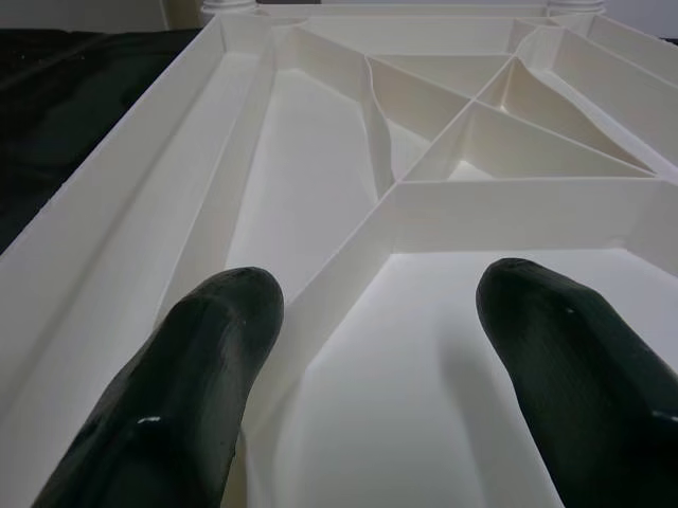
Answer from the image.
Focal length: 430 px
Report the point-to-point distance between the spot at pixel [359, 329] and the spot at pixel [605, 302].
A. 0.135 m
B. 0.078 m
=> B
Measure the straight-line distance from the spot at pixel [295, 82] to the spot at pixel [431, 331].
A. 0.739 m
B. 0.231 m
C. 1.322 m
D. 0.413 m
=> B
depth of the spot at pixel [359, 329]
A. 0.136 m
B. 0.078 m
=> A
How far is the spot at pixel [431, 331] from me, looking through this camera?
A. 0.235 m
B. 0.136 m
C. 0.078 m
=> B
